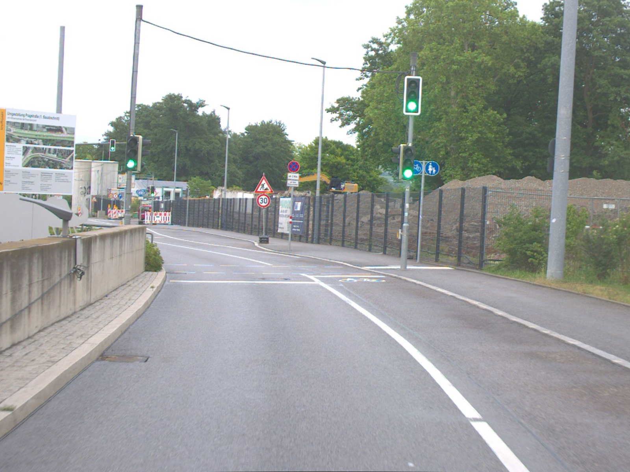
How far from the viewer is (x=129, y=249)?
74.8ft

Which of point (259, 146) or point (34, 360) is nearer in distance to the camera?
point (34, 360)

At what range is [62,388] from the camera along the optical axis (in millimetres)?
10688

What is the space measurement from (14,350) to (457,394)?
409cm

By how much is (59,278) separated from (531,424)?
22.6 feet

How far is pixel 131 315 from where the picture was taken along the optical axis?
17230mm

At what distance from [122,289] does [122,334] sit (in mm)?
6779

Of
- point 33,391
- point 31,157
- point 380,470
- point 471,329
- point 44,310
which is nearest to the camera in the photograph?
point 380,470

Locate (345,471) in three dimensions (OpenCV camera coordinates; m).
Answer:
(0.18, 1.38, 7.95)

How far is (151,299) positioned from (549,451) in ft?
40.8

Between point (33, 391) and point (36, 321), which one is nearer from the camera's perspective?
point (33, 391)

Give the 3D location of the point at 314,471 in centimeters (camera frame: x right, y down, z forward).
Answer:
(0, 139, 800)

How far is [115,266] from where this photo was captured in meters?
20.4

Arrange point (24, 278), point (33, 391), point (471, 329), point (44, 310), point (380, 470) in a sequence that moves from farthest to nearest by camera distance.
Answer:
1. point (471, 329)
2. point (44, 310)
3. point (24, 278)
4. point (33, 391)
5. point (380, 470)

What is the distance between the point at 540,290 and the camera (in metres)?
25.1

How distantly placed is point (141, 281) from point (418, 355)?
11.3m

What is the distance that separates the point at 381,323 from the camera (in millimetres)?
18511

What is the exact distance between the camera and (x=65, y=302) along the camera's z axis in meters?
15.4

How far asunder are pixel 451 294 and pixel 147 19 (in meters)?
13.3

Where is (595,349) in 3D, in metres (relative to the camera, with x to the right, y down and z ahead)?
(3.08, 1.23, 14.77)

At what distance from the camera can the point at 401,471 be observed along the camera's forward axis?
8.00 meters

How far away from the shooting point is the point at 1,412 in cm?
906

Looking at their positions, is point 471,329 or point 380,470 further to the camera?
point 471,329
